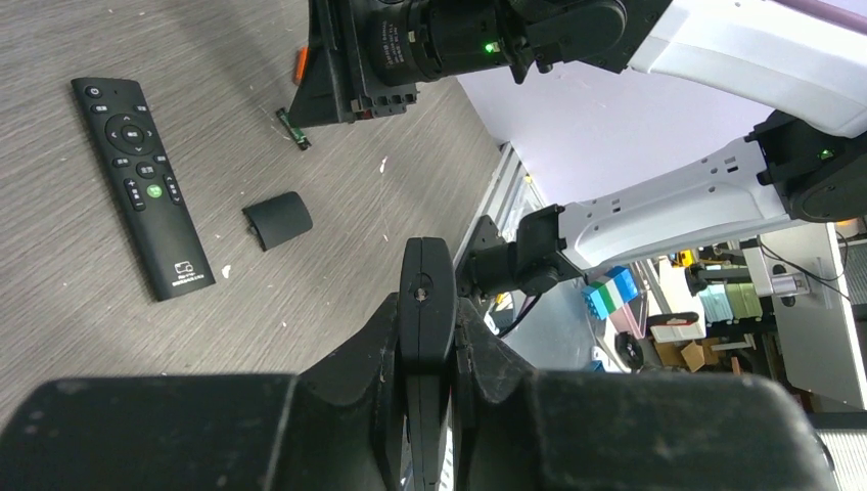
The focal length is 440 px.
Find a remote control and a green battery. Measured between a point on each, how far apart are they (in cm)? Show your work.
Remote control: at (112, 104), depth ≈ 28.7 cm
Green battery: at (297, 133), depth ≈ 41.6 cm
Difference in the image plane ≈ 8.3 cm
Depth difference = 41.6 − 28.7 = 12.9 cm
Straight-line distance = √(difference in the image plane² + depth difference²) = √(8.3² + 12.9²) = 15.3 cm
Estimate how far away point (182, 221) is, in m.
0.303
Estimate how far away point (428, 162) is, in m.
0.588
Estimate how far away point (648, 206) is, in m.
0.427
